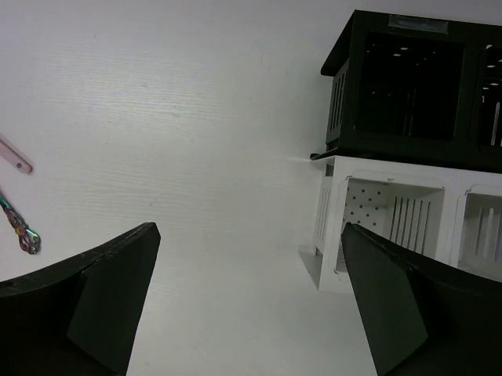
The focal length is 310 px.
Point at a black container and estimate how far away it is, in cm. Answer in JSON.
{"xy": [417, 93], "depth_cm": 29.0}
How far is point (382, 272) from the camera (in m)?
0.103
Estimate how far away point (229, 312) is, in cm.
37.0
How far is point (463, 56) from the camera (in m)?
0.228
